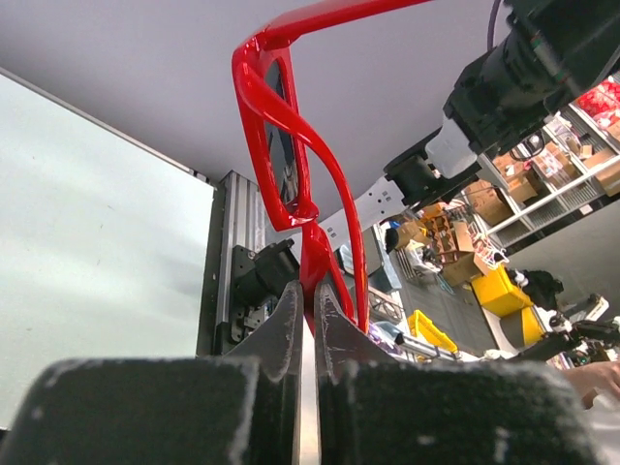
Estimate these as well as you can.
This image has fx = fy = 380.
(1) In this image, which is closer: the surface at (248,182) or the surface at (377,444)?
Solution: The surface at (377,444) sits closer.
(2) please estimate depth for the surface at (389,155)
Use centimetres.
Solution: Close to 87.2 centimeters.
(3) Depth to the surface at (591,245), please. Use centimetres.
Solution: Close to 385.2 centimeters.
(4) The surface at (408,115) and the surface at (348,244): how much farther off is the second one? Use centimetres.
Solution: The gap is 21.2 centimeters.
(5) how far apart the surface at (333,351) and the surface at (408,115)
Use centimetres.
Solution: Just about 79.1 centimeters.
